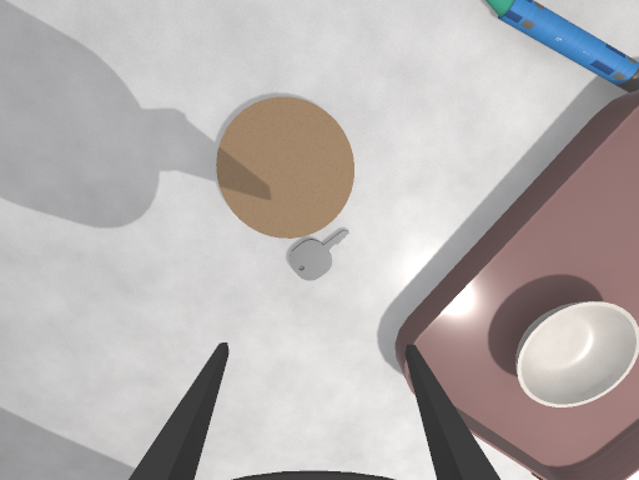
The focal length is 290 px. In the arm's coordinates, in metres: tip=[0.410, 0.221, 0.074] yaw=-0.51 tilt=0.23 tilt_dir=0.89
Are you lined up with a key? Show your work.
Key: at (313, 256)
Going straight down, the gripper lands at: (313, 270)
Gap right in the picture ≈ 0.000 m
Gap up in the picture ≈ 0.010 m
Picture right, in the arm's axes = (cos(yaw), sin(yaw)) = (cos(-0.51), sin(-0.51)) = (0.873, -0.488)
Picture up, in the arm's axes = (-sin(yaw), cos(yaw)) = (0.488, 0.873)
Move = gap right × picture right + gap up × picture up = 0.000 × (0.873, -0.488) + 0.010 × (0.488, 0.873) = (0.005, 0.009) m
Goal = tip + move = (0.410, 0.221) + (0.005, 0.009) = (0.415, 0.230) m
Length of the move = √(0.005² + 0.009²) = 0.010 m
Lined up (within 0.02 m)? 0.010 < 0.02, so yes
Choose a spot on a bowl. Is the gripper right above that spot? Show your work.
Bowl: at (577, 353)
Going straight down, the gripper lands at: (313, 270)
Gap right in the picture ≈ 0.210 m
Gap up in the picture ≈ -0.068 m
Picture right, in the arm's axes = (cos(yaw), sin(yaw)) = (cos(-0.51), sin(-0.51)) = (0.873, -0.488)
Picture up, in the arm's axes = (-sin(yaw), cos(yaw)) = (0.488, 0.873)
Move = gap right × picture right + gap up × picture up = 0.210 × (0.873, -0.488) + (-0.068) × (0.488, 0.873) = (0.150, -0.162) m
Goal = tip + move = (0.410, 0.221) + (0.150, -0.162) = (0.560, 0.059) m
Length of the move = √(0.150² + (-0.162)²) = 0.221 m
Lined up (within 0.02 m)? 0.221 ≥ 0.02, so no
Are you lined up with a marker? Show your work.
Marker: at (569, 41)
Going straight down, the gripper lands at: (313, 270)
Gap right in the picture ≈ 0.145 m
Gap up in the picture ≈ 0.143 m
Picture right, in the arm's axes = (cos(yaw), sin(yaw)) = (cos(-0.51), sin(-0.51)) = (0.873, -0.488)
Picture up, in the arm's axes = (-sin(yaw), cos(yaw)) = (0.488, 0.873)
Move = gap right × picture right + gap up × picture up = 0.145 × (0.873, -0.488) + 0.143 × (0.488, 0.873) = (0.196, 0.054) m
Goal = tip + move = (0.410, 0.221) + (0.196, 0.054) = (0.606, 0.275) m
Length of the move = √(0.196² + 0.054²) = 0.203 m
Lined up (within 0.02 m)? 0.203 ≥ 0.02, so no
